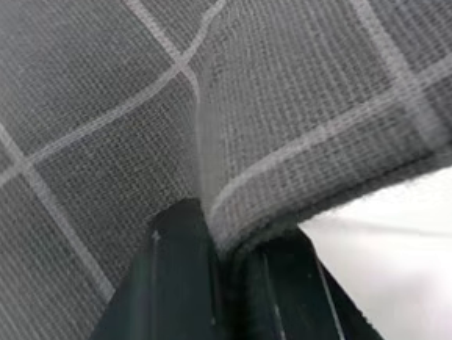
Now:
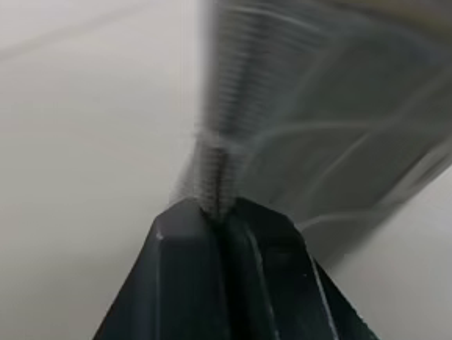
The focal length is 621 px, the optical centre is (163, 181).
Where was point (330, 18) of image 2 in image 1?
moved
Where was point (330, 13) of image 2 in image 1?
moved
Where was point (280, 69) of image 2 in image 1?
moved
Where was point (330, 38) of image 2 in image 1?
moved
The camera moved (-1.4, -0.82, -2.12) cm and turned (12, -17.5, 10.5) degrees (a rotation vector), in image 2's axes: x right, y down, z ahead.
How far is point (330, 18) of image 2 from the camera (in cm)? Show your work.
Match in image 1: it moved, so can't triangulate
Depth ~ 8.1 cm
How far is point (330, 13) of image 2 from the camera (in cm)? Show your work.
Match in image 1: it moved, so can't triangulate
Depth ~ 8.1 cm
